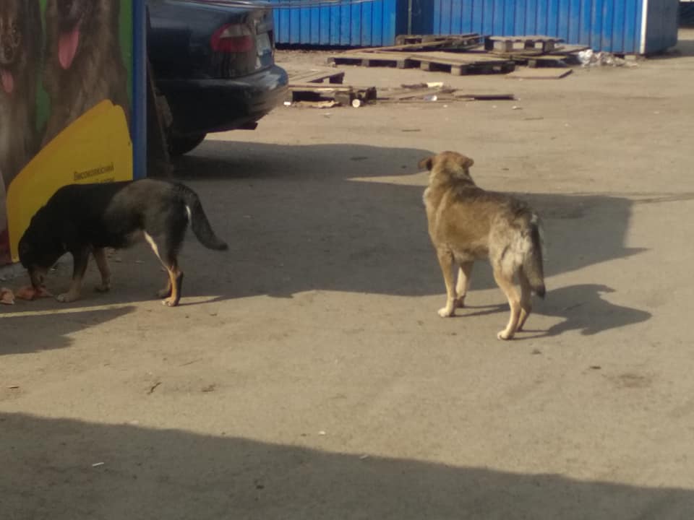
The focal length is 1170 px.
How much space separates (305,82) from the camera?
59.6 ft

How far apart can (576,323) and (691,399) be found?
1.36m

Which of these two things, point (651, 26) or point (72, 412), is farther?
point (651, 26)

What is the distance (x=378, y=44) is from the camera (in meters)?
28.0

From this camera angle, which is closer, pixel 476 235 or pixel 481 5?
pixel 476 235

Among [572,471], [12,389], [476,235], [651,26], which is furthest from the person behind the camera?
[651,26]

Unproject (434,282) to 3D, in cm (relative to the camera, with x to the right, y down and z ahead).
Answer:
(58, 15, 786)

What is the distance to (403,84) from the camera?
67.5 ft

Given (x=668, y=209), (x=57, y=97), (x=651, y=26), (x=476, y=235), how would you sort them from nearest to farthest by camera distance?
1. (x=476, y=235)
2. (x=57, y=97)
3. (x=668, y=209)
4. (x=651, y=26)

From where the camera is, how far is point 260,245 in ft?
28.7

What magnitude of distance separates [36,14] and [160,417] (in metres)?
3.60

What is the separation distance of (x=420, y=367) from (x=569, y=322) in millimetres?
1290

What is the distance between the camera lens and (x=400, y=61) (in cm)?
2388

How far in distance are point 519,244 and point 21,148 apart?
3.38 m

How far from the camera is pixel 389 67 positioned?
24.3 metres

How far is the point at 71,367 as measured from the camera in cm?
601

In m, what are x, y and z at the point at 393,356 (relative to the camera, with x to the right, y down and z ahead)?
(0.25, 0.52, 6.27)

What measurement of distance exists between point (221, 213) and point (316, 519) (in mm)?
5755

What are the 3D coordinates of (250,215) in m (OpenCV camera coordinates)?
(-0.80, -0.37, 9.78)

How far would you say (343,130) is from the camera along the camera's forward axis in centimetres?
1515

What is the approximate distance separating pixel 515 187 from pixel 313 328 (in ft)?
15.9

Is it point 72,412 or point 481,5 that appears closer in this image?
point 72,412

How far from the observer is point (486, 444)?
5059 mm
